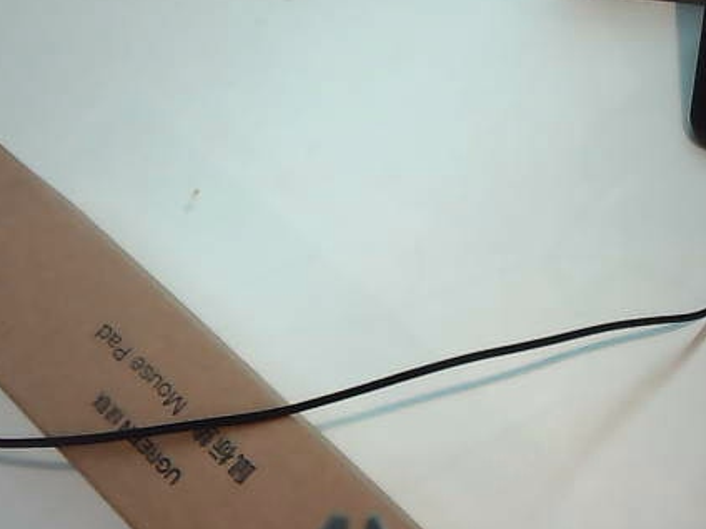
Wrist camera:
<question>What distance is there between the point at (363,454) and the cardboard box seen at (132,391) (centimeters)?</question>
<answer>11 cm</answer>
<question>What distance is there between the point at (630,202) and the point at (268,137) (centimeters)?</question>
<answer>19 cm</answer>
<question>What distance is there between the point at (237,511) and the point at (32,509) (centimeters)?</question>
<answer>13 cm</answer>
<question>What distance is there between the point at (87,258) and the point at (570,443) (centimeters)?</question>
<answer>22 cm</answer>
<question>Tell me the distance between the camera and the cardboard box seen at (132,391). In centimeters, please.</question>
<answer>30 cm</answer>
<question>How far does the camera sit from the point at (570,443) (centimeters)?</question>
<answer>34 cm</answer>
